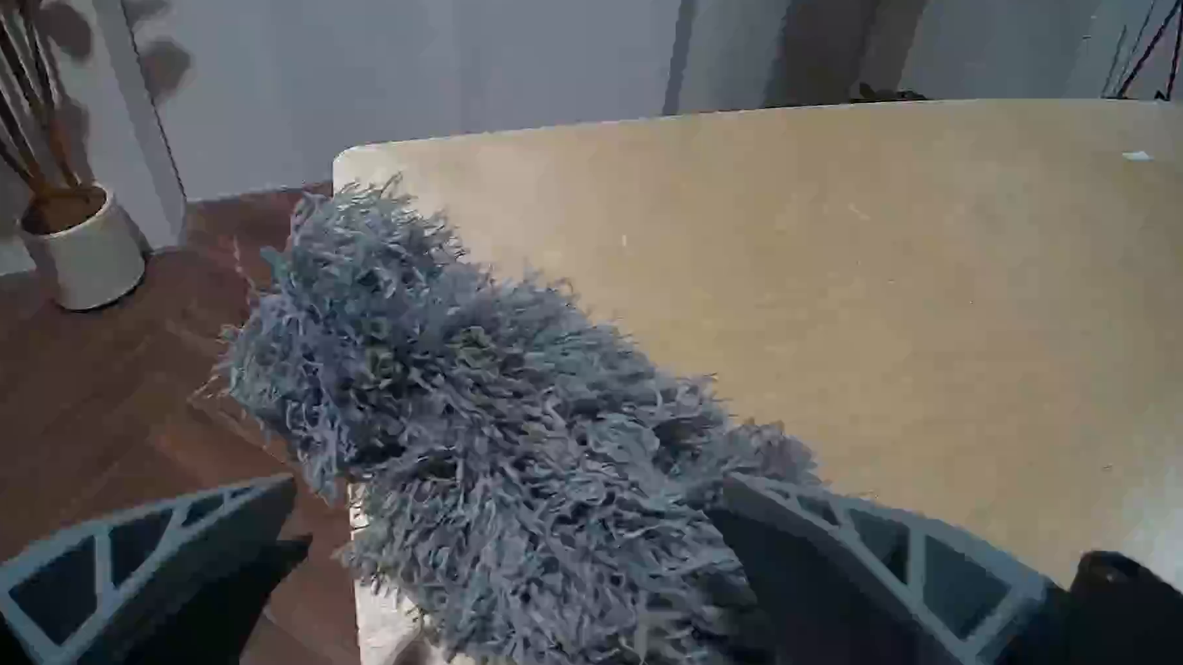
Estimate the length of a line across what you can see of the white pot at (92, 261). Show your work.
Actual size ≈ 21.8 cm
Opposite edges: (43, 276), (133, 229)
Size in pixels = √((133 − 43)² + (276 − 229)²) = 102 px
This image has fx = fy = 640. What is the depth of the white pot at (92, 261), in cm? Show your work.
Depth = focal length × actual size ÷ size in pixels = 640 × 21.8 ÷ 102 = 136.8 cm
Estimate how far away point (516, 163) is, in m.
0.408
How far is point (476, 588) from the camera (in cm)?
18.8
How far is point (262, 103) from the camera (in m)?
1.576
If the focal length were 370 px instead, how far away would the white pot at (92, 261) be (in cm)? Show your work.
Depth = focal length × actual size ÷ size in pixels = 370 × 21.8 ÷ 102 = 79.1 cm
